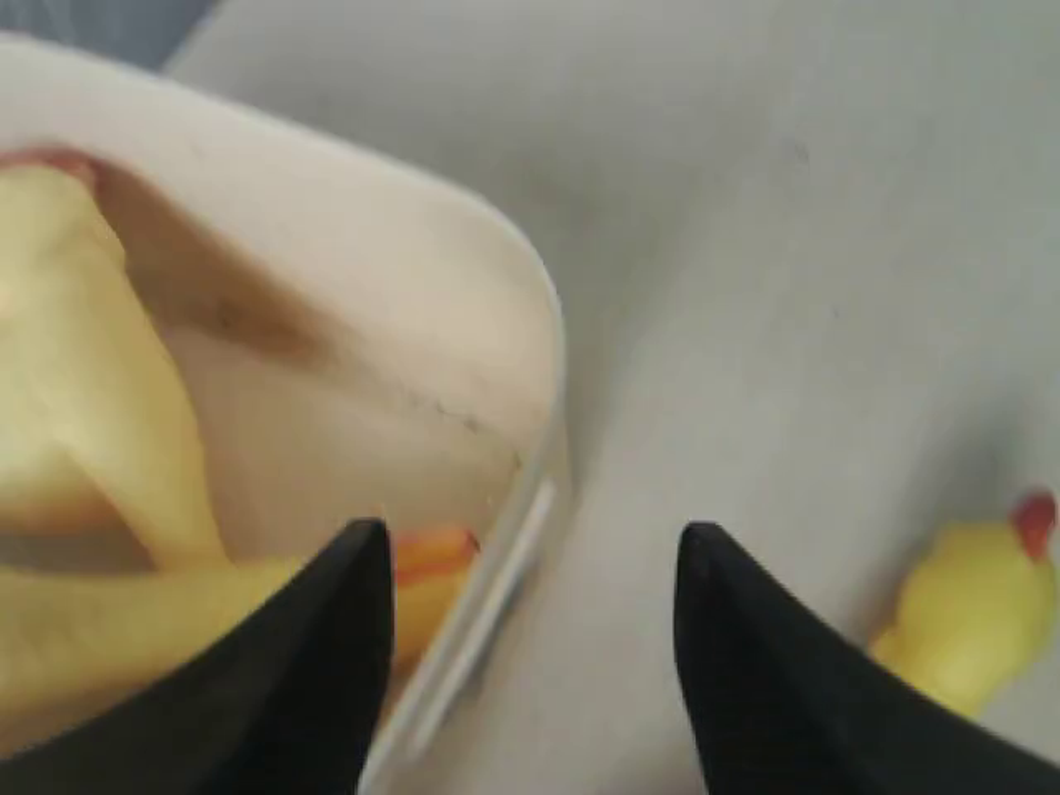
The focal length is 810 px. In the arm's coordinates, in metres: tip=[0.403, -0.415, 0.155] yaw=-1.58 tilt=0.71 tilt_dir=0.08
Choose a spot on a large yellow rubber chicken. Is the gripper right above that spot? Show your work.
Large yellow rubber chicken: pixel (978, 603)
Where the gripper would land: (569, 624)
Offset right in the picture ≈ 0.107 m
Offset up in the picture ≈ 0.003 m
Picture right, in the arm's axes = (cos(yaw), sin(yaw)) = (cos(-1.58), sin(-1.58)) = (-0.009, -1.000)
Picture up, in the arm's axes = (-sin(yaw), cos(yaw)) = (1.000, -0.009)
Move = offset right × picture right + offset up × picture up = 0.107 × (-0.009, -1.000) + 0.003 × (1.000, -0.009) = (0.002, -0.107) m
New position = tip + move = (0.403, -0.415) + (0.002, -0.107) = (0.405, -0.522) m
Distance to move = √(0.002² + (-0.107)²) = 0.107 m
Lined up (within 0.02 m)? 0.107 ≥ 0.02, so no
